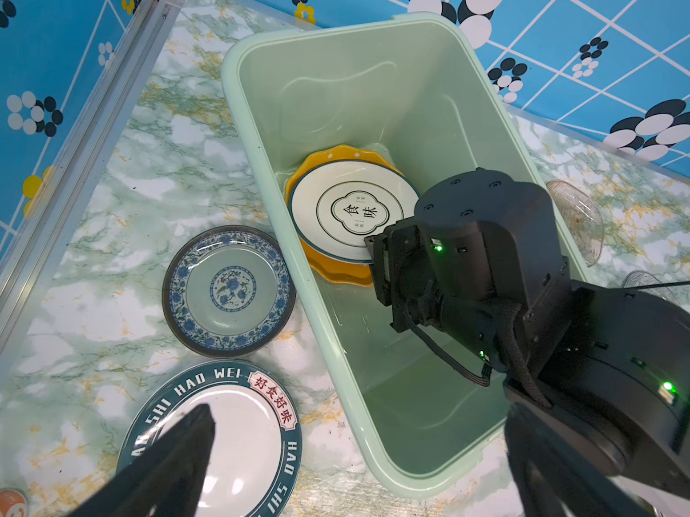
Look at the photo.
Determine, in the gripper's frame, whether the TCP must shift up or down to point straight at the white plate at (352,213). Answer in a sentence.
In the gripper frame, the vertical direction toward the white plate at (352,213) is down.

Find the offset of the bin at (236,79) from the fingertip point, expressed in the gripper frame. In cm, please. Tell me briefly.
Approximately 9.5 centimetres left, 9.5 centimetres up and 21.2 centimetres forward.

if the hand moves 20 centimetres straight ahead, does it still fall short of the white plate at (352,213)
yes

